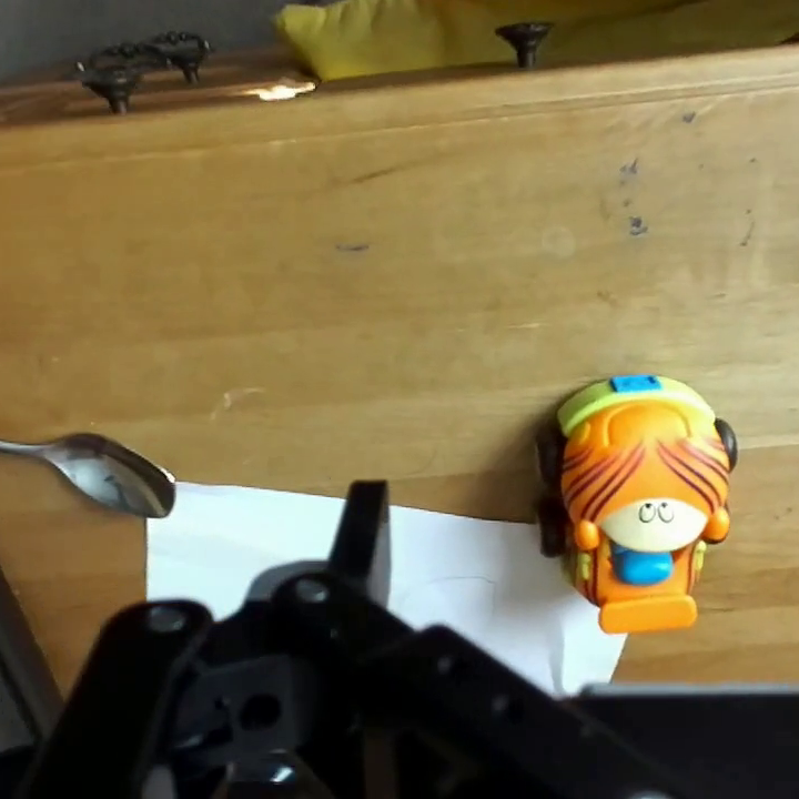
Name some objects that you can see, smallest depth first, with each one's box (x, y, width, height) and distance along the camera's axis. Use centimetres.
1. orange toy car: [537, 375, 200, 258], 36.3 cm
2. white paper sheet: [146, 484, 480, 212], 46.3 cm

